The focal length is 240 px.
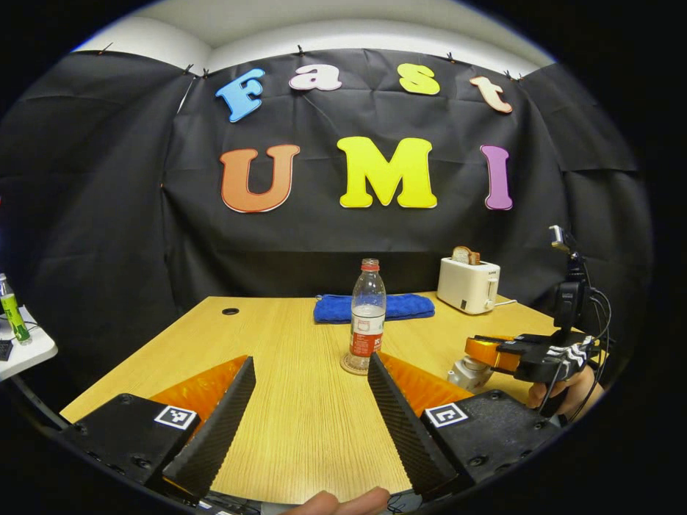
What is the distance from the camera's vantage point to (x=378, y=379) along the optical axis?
0.407ft

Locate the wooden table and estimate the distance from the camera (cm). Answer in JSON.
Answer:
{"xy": [287, 434], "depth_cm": 21.2}

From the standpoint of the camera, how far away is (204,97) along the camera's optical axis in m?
0.674

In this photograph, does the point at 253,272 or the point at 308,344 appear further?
the point at 253,272

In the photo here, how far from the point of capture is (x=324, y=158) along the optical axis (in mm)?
744

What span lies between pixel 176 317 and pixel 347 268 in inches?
26.66

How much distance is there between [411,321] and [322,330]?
24.3cm

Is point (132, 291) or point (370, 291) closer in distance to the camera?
point (370, 291)

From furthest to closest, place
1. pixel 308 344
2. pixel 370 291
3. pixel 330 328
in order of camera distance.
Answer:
1. pixel 330 328
2. pixel 308 344
3. pixel 370 291

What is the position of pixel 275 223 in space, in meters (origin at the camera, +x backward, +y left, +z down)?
(-0.749, 0.225, -0.130)

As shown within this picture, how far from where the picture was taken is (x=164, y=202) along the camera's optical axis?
25.78 inches

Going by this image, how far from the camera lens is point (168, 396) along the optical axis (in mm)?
67

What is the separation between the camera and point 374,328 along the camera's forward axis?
384mm

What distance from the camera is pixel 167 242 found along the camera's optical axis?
2.209 ft

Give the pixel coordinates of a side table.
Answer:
[19,355]

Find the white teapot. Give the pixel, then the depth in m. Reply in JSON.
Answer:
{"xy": [462, 373], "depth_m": 0.271}

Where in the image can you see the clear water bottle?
(367, 315)

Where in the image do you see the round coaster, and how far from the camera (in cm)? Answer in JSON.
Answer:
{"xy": [347, 367], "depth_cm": 38.7}

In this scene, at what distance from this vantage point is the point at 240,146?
28.60 inches

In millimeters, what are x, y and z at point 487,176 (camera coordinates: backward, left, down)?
(-734, -575, -354)

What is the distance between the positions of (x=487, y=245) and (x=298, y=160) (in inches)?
31.56

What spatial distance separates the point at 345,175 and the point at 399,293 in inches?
20.26
